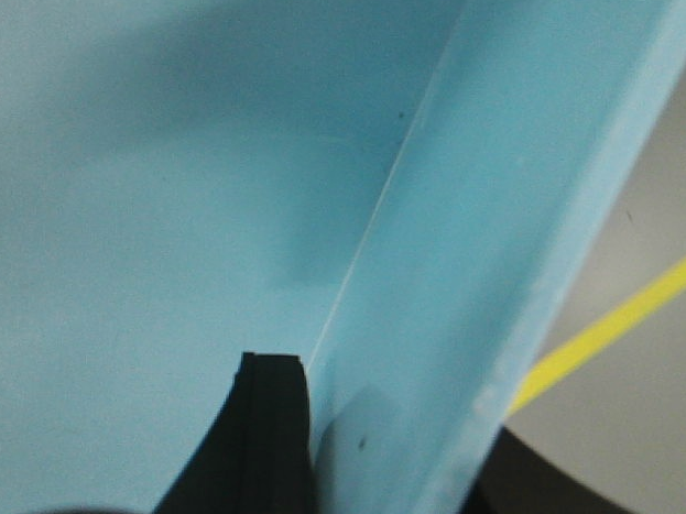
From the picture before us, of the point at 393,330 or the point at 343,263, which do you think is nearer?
the point at 393,330

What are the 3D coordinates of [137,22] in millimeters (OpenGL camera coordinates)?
(-55, 62, -144)

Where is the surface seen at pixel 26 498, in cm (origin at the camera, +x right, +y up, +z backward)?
(-9.9, -7.6, -17.5)

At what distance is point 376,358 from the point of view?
110 millimetres

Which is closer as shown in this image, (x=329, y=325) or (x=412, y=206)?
(x=412, y=206)

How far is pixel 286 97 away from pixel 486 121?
0.227 feet

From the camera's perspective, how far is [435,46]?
6.01 inches

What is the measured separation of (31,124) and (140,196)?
3.3 centimetres

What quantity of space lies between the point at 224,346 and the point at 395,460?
4.12 inches

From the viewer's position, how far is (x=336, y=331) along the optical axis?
0.16 m

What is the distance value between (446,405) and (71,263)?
0.421 feet

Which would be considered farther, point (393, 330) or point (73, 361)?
point (73, 361)

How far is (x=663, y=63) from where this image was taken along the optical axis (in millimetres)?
63

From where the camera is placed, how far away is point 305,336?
0.569 feet

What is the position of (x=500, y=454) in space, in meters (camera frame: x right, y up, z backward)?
(0.022, -0.028, -0.079)

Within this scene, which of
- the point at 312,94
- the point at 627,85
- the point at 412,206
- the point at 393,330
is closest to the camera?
the point at 627,85

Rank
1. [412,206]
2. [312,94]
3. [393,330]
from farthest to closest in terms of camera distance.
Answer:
[312,94] → [412,206] → [393,330]

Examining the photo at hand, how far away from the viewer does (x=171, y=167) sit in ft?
0.51

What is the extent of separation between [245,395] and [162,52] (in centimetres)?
9.9

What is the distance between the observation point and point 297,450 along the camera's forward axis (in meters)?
0.08

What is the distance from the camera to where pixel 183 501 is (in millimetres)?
70

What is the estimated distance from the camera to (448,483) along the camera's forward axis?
68 mm
